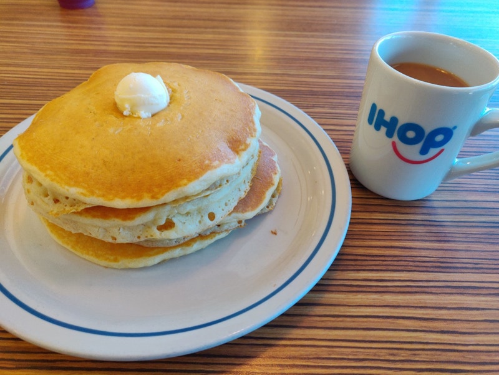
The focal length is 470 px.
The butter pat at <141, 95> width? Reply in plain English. The butter pat at <141, 95> is approximately 3 centimetres in width.
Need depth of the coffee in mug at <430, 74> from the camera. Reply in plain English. Along the camera's viewing axis, the coffee in mug at <430, 74> is 33 centimetres out.
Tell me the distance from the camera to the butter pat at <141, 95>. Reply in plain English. The estimated depth of the butter pat at <141, 95> from the camera is 29 centimetres.
